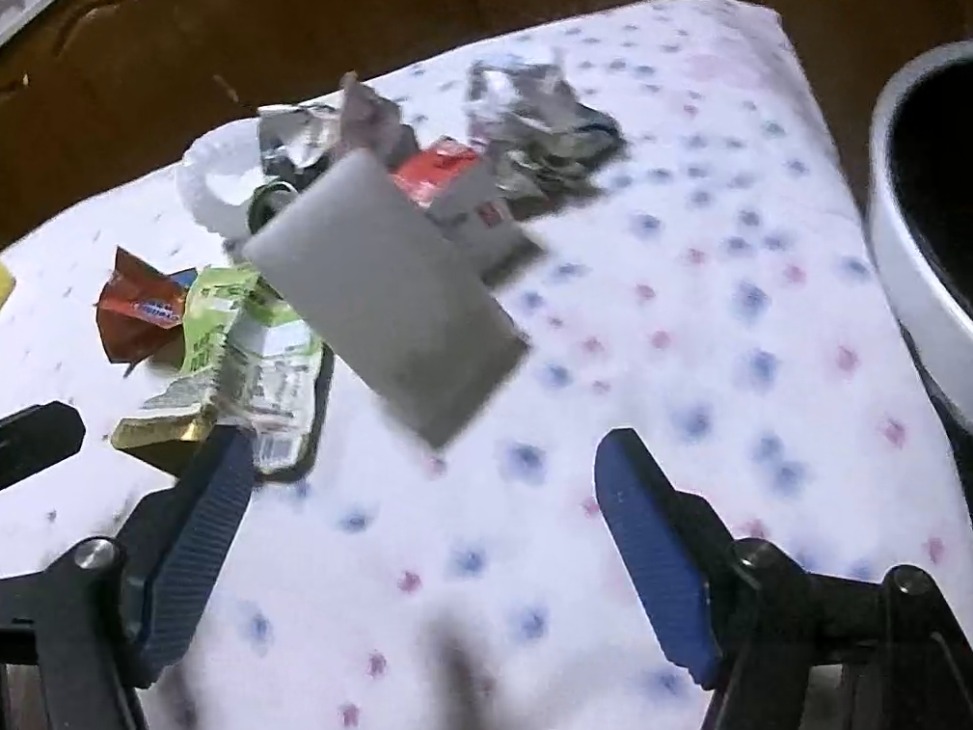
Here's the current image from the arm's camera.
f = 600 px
Question: To stack the pouch on top of the white block @ <388, 292>, which way across the picture must the pouch be moved, right or left?
Answer: right

Question: To drag the pouch toward the middle of the image, which side of it do you hold, right or left?
Answer: right

